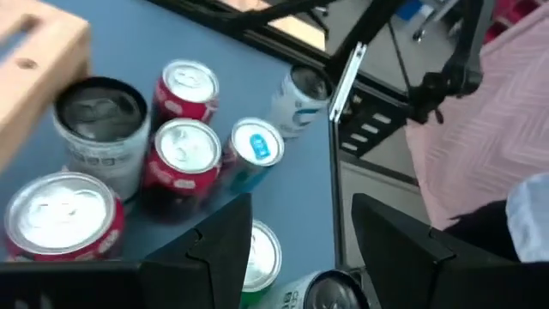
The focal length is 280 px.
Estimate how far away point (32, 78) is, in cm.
15.9
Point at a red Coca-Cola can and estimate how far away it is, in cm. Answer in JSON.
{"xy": [187, 85], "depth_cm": 27.3}
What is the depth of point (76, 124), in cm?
18.0
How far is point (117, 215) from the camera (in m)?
0.198
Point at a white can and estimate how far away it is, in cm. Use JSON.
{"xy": [302, 98], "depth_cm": 29.8}
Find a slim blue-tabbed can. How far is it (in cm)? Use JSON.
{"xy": [254, 144], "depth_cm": 26.4}
